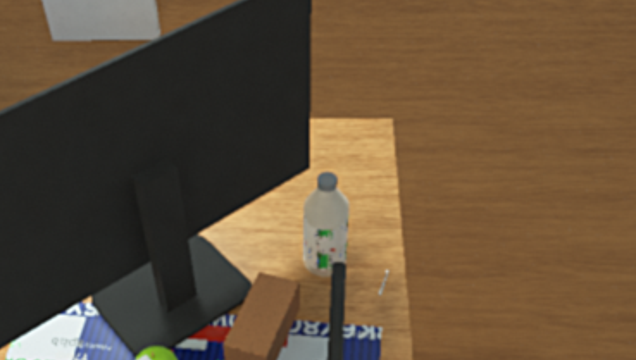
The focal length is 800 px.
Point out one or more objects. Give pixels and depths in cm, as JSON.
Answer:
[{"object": "monitor", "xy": [126, 176], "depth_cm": 103.2}]

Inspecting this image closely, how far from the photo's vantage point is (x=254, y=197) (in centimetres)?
124.5

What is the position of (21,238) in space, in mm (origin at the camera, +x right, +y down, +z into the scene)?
(-368, 72, 962)

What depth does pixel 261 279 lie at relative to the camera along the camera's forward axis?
1188 mm

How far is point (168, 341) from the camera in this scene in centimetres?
116.8

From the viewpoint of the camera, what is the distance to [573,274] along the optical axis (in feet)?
7.143

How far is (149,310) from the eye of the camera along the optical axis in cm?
121.0

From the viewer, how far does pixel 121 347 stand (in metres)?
1.171

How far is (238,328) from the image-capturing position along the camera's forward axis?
112.3cm

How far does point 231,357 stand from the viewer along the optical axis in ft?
3.669
